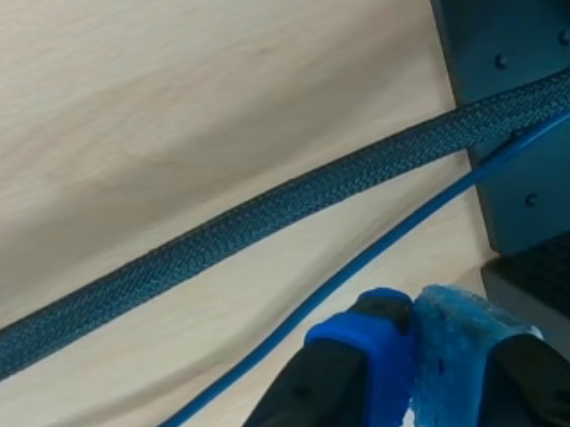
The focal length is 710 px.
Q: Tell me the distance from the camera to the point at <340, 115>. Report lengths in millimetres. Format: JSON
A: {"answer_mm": 273}
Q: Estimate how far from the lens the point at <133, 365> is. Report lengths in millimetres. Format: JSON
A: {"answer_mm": 274}
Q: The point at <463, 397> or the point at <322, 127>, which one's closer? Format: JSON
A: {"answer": "point at <463, 397>"}
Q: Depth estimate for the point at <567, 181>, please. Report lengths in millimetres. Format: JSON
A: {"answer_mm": 293}
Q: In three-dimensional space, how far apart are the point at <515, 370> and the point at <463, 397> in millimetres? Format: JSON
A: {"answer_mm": 16}
